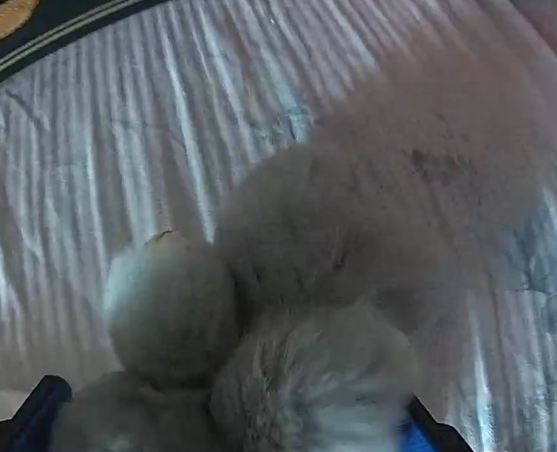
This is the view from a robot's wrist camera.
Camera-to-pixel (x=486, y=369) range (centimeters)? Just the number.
13.0
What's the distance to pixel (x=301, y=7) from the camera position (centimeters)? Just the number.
18.5
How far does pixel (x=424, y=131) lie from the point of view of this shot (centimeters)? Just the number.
16.1
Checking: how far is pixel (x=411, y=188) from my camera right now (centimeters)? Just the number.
15.3
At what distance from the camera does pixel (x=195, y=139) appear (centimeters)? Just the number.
16.1
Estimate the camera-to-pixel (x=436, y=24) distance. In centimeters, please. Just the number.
18.1
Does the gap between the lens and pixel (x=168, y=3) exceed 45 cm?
No.
